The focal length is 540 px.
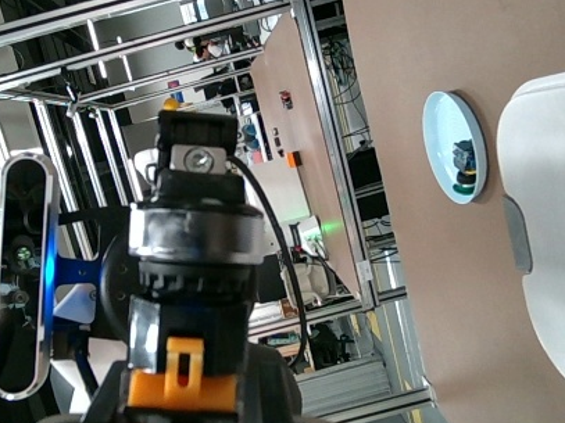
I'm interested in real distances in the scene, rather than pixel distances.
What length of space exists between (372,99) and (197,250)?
48.20 inches

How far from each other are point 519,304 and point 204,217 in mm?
783

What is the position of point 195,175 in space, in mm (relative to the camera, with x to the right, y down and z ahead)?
(-23, -9, 137)

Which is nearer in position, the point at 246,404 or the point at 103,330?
the point at 246,404

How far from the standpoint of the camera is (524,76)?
65.8cm

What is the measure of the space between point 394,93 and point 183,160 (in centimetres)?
104.6

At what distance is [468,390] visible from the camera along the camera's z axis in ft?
3.677

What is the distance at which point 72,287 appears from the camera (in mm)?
283

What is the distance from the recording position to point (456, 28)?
0.795m

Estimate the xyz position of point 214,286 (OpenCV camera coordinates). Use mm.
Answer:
(-16, 18, 129)

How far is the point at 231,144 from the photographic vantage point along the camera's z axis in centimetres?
15.2

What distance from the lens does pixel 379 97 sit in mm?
1243

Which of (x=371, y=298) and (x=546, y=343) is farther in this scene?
(x=371, y=298)

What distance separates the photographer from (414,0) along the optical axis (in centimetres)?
91.4

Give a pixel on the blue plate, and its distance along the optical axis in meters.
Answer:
(439, 162), 0.920 meters

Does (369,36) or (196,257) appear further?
(369,36)

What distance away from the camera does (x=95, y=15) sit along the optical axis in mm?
1233

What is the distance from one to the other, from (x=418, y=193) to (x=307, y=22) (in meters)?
1.016
